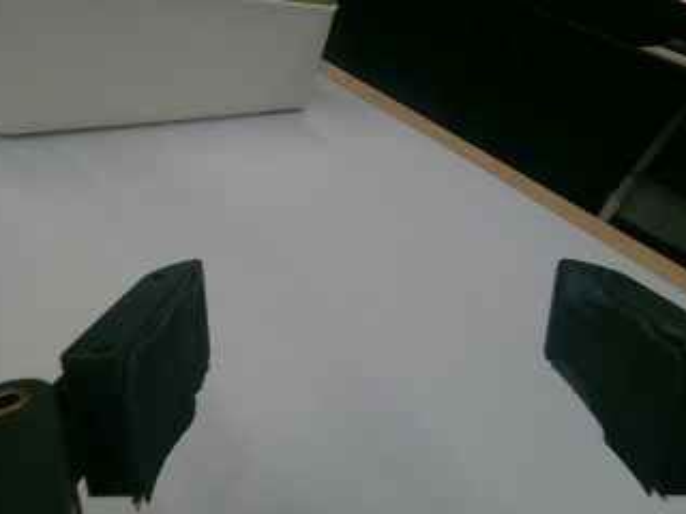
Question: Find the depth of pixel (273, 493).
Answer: 16.4 cm

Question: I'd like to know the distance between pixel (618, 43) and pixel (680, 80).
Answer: 14.1 cm

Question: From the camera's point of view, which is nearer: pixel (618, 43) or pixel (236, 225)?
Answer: pixel (236, 225)

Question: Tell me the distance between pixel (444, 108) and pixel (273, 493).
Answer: 158.3 cm

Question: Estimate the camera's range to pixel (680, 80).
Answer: 92.5 cm

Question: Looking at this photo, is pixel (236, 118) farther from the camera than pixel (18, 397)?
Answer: yes

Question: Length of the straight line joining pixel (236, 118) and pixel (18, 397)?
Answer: 36.1 cm

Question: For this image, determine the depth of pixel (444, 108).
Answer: 158.5 cm

